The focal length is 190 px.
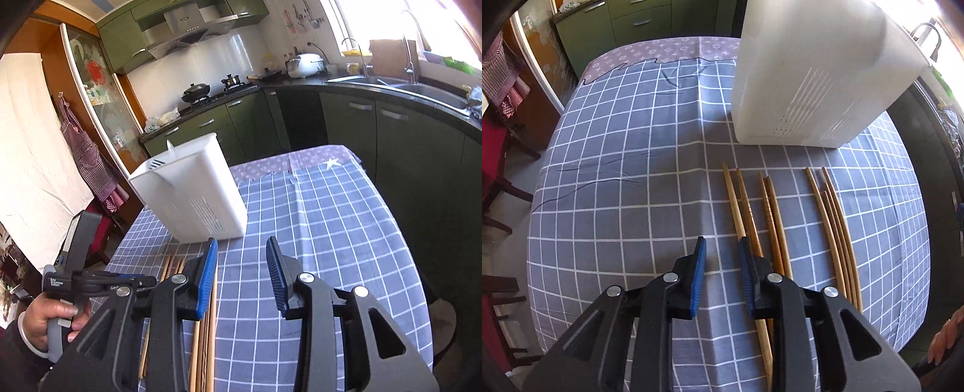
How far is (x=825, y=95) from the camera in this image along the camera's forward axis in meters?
0.10

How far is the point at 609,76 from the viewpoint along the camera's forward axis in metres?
0.19

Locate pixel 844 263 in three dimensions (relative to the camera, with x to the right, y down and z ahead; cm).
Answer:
(11.5, 6.2, 13.8)

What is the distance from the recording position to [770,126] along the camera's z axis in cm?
14.0

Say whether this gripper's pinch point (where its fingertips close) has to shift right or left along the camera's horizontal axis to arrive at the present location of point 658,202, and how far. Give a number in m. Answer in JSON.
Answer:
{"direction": "left", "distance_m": 0.050}

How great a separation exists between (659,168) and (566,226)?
0.353 feet

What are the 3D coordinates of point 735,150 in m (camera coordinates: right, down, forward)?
(0.013, -0.043, 0.166)

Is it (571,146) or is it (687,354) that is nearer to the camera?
(687,354)

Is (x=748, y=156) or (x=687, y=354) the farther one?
(x=748, y=156)

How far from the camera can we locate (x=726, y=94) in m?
0.19

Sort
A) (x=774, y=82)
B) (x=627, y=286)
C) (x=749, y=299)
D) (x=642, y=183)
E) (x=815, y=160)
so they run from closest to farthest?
(x=749, y=299), (x=774, y=82), (x=627, y=286), (x=642, y=183), (x=815, y=160)

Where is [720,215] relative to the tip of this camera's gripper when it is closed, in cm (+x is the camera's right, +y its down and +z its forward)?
(0.0, -2.1, 1.5)

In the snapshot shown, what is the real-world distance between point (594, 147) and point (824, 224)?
23.8cm

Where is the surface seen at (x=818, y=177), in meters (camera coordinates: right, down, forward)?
(0.098, -0.020, 0.167)

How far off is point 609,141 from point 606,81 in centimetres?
12.2

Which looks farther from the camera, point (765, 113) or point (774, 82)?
point (765, 113)

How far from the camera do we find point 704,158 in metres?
0.16

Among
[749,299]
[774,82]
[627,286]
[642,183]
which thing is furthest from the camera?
[642,183]

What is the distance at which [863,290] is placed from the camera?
5.29 inches

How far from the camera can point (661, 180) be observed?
0.15m

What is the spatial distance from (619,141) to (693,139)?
76mm

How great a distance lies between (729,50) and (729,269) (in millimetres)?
300

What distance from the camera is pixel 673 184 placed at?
0.15m

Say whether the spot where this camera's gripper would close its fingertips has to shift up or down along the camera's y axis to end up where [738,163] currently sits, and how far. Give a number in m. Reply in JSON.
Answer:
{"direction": "up", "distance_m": 0.064}

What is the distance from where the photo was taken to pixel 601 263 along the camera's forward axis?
0.401ft

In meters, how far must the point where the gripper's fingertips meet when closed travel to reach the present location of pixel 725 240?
0.01

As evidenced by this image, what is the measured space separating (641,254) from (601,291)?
52 mm
